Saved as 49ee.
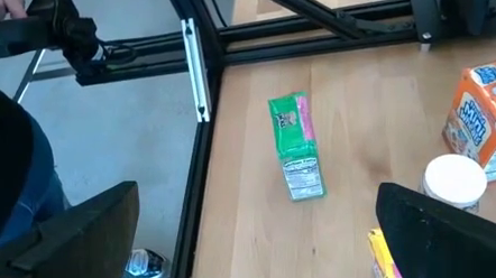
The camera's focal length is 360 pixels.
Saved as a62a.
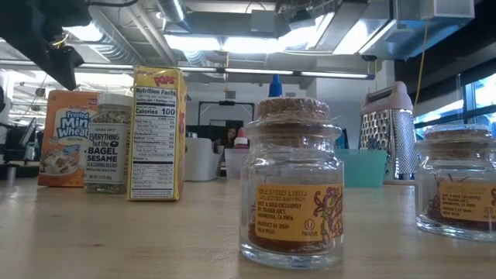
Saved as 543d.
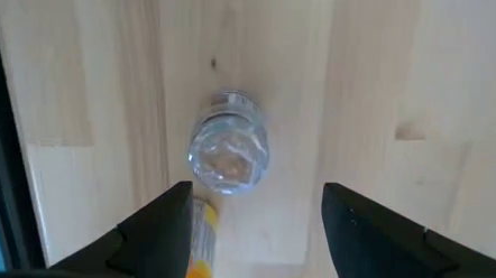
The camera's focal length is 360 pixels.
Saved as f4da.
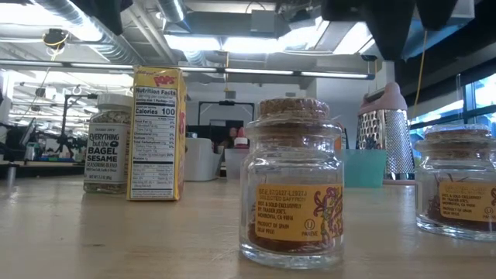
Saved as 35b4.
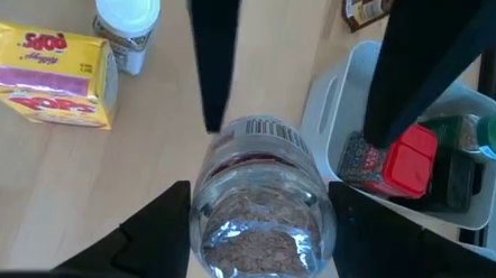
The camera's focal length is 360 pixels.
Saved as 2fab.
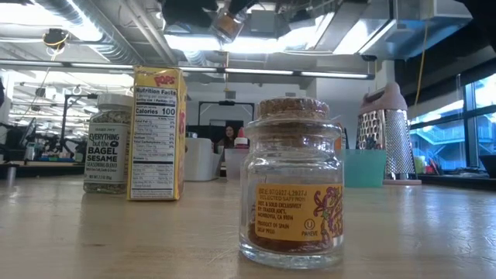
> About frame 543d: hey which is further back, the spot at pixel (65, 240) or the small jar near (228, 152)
the spot at pixel (65, 240)
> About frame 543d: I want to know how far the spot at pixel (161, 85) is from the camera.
21.3 cm
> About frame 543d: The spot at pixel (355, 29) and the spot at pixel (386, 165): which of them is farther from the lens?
the spot at pixel (386, 165)
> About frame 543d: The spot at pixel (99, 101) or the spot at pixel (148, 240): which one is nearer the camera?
the spot at pixel (148, 240)
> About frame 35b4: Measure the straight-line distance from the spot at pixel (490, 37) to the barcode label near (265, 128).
6.7 cm
